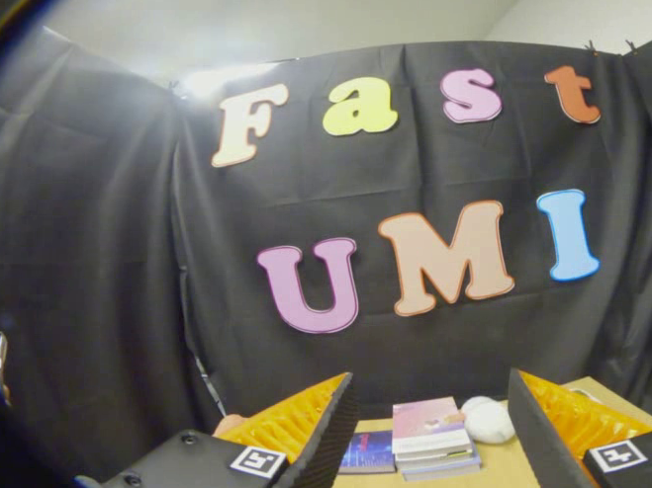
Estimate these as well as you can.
Along the viewing direction, how far away is the surface at (606, 216)?
75.5cm.
Depth to the surface at (407, 353), please.
Its depth is about 89.0cm.
What's the straight distance from the surface at (644, 251) over to the surface at (407, 353)?
~90.3cm
Where along the depth axis is the surface at (212, 255), counting from the camera?
About 105.4cm.
